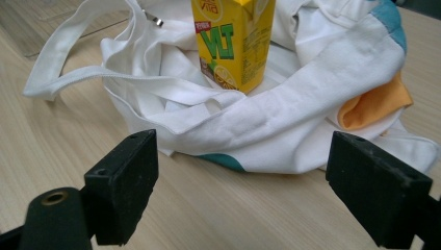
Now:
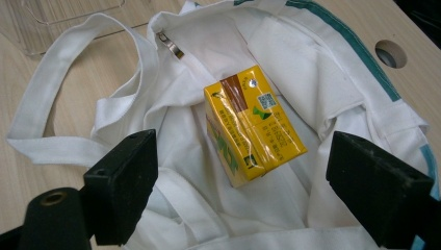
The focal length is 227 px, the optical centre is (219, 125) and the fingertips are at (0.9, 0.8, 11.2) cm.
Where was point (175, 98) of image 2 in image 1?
[166, 38]
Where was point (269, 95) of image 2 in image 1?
out of view
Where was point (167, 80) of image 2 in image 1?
[155, 36]
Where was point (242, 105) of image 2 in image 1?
out of view
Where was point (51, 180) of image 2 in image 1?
[69, 135]
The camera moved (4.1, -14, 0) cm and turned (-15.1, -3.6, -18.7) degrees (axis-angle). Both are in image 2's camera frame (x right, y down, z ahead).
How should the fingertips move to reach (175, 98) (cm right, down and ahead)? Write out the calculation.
In image 1: (166, 38)
Lens distortion: small
Without the rotation = (166, 38) rotated by (15.1, 3.6, 18.7) degrees = (219, -51)
Parallax in y = -51 − 98 = -149 px
Pixels from centre = -51 − 125 = -176 px
Depth = (focal length × move down − pixels from centre × move ahead) / parallax = (227 × (-14) − (-176) × 0) / (-149) = (-3178 − 0) / (-149) = -3178 / (-149) = 21.3 cm
Right of the camera = (x − centre x) × depth / focal length = (175 − 219) × 21.3 / 227 = -4.1 cm
Down from the camera = (y − centre y) × depth / focal length = (98 − 125) × 21.3 / 227 = -2.5 cm
From the fingertips = (right, down, depth) − fingertips = (-4.1, -2.5, 21.3) − (0.9, 0.8, 11.2) = (-5.0, -3.3, 10.1) cm
Between the fingers? no
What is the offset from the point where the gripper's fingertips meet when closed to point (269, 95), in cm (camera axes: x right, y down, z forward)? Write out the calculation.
In image 1: out of view, so can't triangulate
Depth by eye ≈ 14.2 cm
Right of the camera = (x − centre x) × depth / focal length = (269 − 219) × 14.2 / 227 = 3.1 cm
Down from the camera = (y − centre y) × depth / focal length = (95 − 125) × 14.2 / 227 = -1.9 cm
From the fingertips = (right, down, depth) − fingertips = (3.1, -1.9, 14.2) − (0.9, 0.8, 11.2) = (2.2, -2.7, 3.0) cm
Between the fingers? no
